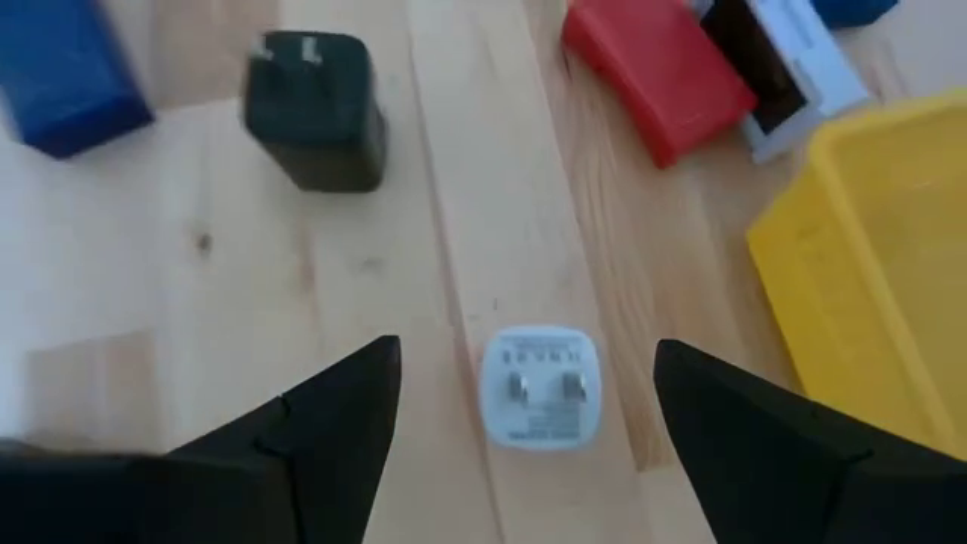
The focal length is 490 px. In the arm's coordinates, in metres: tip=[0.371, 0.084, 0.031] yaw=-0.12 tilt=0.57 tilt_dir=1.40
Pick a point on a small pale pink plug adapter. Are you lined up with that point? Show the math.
Small pale pink plug adapter: at (540, 387)
Spot straight below the gripper: (526, 360)
Error right in the image: about 0.004 m
Error up in the image: about -0.007 m
Image right, in the arm's axes = (cos(yaw), sin(yaw)) = (cos(-0.12), sin(-0.12)) = (0.993, -0.120)
Image up, in the arm's axes = (-sin(yaw), cos(yaw)) = (0.120, 0.993)
Move = error right * image right + error up * image up = 0.004 * (0.993, -0.120) + (-0.007) * (0.120, 0.993) = (0.003, -0.007) m
Goal = tip + move = (0.371, 0.084) + (0.003, -0.007) = (0.374, 0.077) m
Distance to move = sqrt(0.003^2 + (-0.007)^2) = 0.008 m
Lined up (within 0.02 m)? 0.008 < 0.02, so yes
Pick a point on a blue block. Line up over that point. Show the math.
Blue block: at (62, 76)
Spot straight below the gripper: (526, 360)
Error right in the image: about -0.138 m
Error up in the image: about 0.086 m
Image right, in the arm's axes = (cos(yaw), sin(yaw)) = (cos(-0.12), sin(-0.12)) = (0.993, -0.120)
Image up, in the arm's axes = (-sin(yaw), cos(yaw)) = (0.120, 0.993)
Move = error right * image right + error up * image up = -0.138 * (0.993, -0.120) + 0.086 * (0.120, 0.993) = (-0.127, 0.102) m
Goal = tip + move = (0.371, 0.084) + (-0.127, 0.102) = (0.244, 0.186) m
Distance to move = sqrt((-0.127)^2 + 0.102^2) = 0.163 m
Lined up already (within 0.02 m)? 0.163 >= 0.02, so no
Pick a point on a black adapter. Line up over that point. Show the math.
Black adapter: at (315, 111)
Spot straight below the gripper: (526, 360)
Error right in the image: about -0.054 m
Error up in the image: about 0.063 m
Image right, in the arm's axes = (cos(yaw), sin(yaw)) = (cos(-0.12), sin(-0.12)) = (0.993, -0.120)
Image up, in the arm's axes = (-sin(yaw), cos(yaw)) = (0.120, 0.993)
Move = error right * image right + error up * image up = -0.054 * (0.993, -0.120) + 0.063 * (0.120, 0.993) = (-0.046, 0.069) m
Goal = tip + move = (0.371, 0.084) + (-0.046, 0.069) = (0.325, 0.153) m
Distance to move = sqrt((-0.046)^2 + 0.069^2) = 0.083 m
Lined up already (within 0.02 m)? 0.083 >= 0.02, so no
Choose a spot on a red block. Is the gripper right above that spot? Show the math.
Red block: at (656, 76)
Spot straight below the gripper: (526, 360)
Error right in the image: about 0.046 m
Error up in the image: about 0.090 m
Image right, in the arm's axes = (cos(yaw), sin(yaw)) = (cos(-0.12), sin(-0.12)) = (0.993, -0.120)
Image up, in the arm's axes = (-sin(yaw), cos(yaw)) = (0.120, 0.993)
Move = error right * image right + error up * image up = 0.046 * (0.993, -0.120) + 0.090 * (0.120, 0.993) = (0.056, 0.084) m
Goal = tip + move = (0.371, 0.084) + (0.056, 0.084) = (0.427, 0.168) m
Distance to move = sqrt(0.056^2 + 0.084^2) = 0.101 m
Lined up (within 0.02 m)? 0.101 >= 0.02, so no
